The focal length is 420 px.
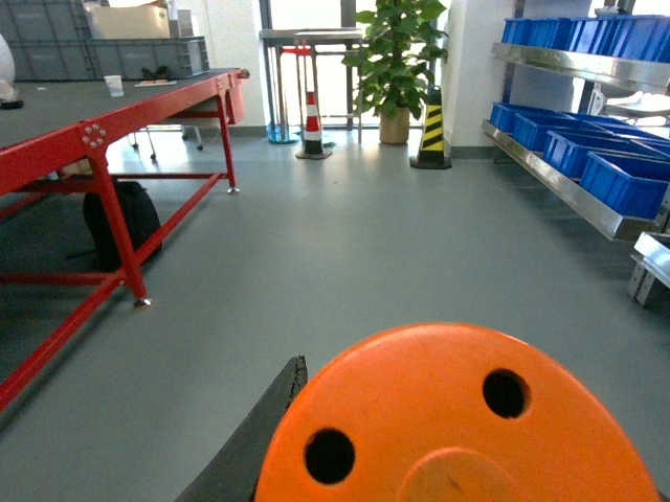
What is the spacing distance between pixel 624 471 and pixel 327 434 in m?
0.050

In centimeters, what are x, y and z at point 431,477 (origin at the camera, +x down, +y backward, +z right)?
(3.5, -6.7, 1.5)

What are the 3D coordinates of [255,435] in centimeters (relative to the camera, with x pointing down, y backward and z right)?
(3.5, -8.3, -1.7)

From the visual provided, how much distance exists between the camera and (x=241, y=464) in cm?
7.8

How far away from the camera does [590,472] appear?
0.223 ft

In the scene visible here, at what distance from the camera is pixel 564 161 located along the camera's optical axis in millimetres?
2230

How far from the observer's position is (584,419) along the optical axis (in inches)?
2.83

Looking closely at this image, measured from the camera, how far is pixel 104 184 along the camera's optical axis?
5.081ft

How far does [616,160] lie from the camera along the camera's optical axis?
205.8cm

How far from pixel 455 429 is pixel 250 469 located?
38 millimetres

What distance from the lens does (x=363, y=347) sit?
80 millimetres

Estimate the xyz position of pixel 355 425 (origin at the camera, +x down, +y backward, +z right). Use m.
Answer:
(0.029, -0.073, 0.003)

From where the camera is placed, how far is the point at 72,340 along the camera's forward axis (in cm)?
166.1

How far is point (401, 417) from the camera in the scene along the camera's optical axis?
0.073m

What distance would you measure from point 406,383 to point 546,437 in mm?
25

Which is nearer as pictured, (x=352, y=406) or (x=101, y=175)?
(x=352, y=406)

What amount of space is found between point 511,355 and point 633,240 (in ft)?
6.853

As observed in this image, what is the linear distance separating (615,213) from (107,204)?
205.1cm

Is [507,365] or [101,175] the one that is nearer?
[507,365]

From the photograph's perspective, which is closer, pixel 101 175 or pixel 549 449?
pixel 549 449

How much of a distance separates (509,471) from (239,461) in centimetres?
4.8
